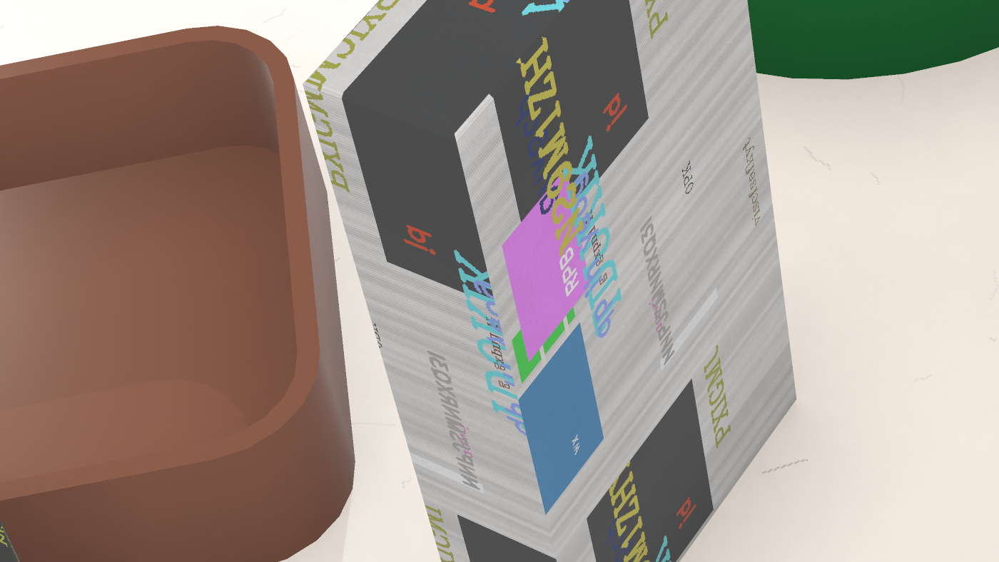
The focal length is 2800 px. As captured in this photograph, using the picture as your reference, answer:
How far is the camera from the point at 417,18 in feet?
1.64

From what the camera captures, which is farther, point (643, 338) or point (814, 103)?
point (814, 103)

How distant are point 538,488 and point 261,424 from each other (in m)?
0.09

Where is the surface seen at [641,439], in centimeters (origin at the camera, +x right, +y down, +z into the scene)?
(2.9, 3.3, 58.2)

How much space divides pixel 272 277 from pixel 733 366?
0.455 feet

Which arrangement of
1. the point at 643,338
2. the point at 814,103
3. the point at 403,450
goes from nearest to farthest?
1. the point at 643,338
2. the point at 403,450
3. the point at 814,103

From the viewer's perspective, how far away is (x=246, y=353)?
68.0 cm

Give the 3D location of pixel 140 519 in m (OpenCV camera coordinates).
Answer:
(-0.079, 0.053, 0.621)

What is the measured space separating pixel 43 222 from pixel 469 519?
193mm

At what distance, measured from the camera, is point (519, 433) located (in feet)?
1.77

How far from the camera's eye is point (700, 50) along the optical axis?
0.55m

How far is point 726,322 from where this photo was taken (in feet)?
1.96

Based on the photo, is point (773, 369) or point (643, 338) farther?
point (773, 369)

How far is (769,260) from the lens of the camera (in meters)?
0.61

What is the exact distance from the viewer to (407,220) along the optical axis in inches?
19.94

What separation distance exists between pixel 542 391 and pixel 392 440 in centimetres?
12.7

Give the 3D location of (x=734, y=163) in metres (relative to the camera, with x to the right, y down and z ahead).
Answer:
(0.048, -0.024, 0.575)

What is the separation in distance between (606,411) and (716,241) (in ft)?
0.15

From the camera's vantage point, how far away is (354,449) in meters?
0.66

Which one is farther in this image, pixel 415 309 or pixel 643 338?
pixel 643 338

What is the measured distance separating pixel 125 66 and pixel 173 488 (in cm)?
13.7

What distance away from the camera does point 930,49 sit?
707 millimetres

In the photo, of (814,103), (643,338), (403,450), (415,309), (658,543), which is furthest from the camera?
(814,103)
